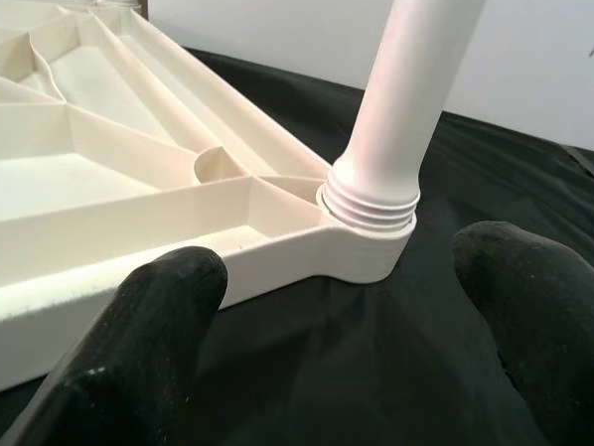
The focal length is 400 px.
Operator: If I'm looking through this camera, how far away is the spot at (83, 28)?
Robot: Looks like 404 millimeters.
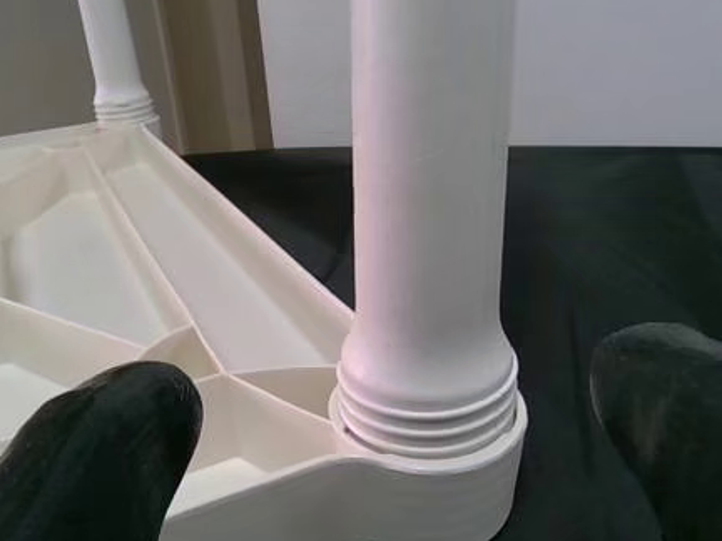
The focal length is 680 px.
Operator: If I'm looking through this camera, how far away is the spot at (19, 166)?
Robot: Looks like 445 millimeters.
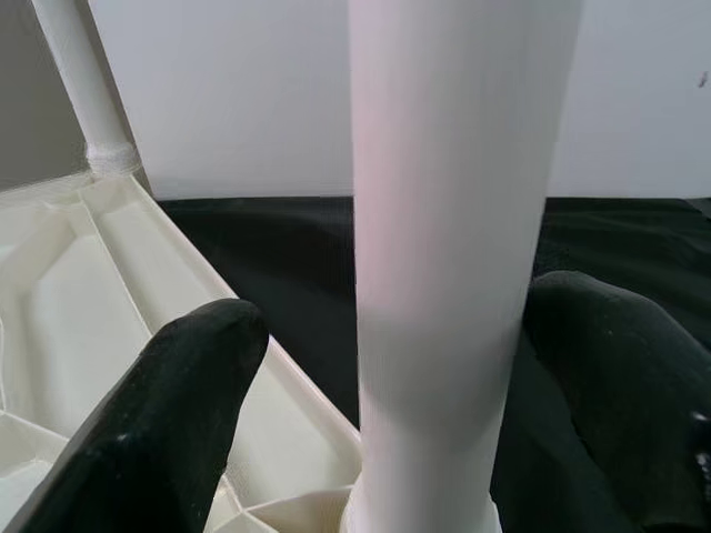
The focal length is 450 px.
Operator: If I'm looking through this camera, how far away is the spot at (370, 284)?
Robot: Looks like 83 millimeters.
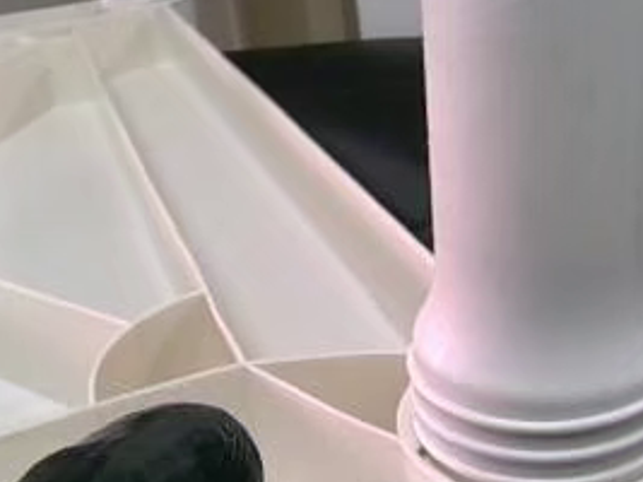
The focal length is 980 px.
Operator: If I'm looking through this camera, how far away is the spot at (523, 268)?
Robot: Looks like 131 millimeters.
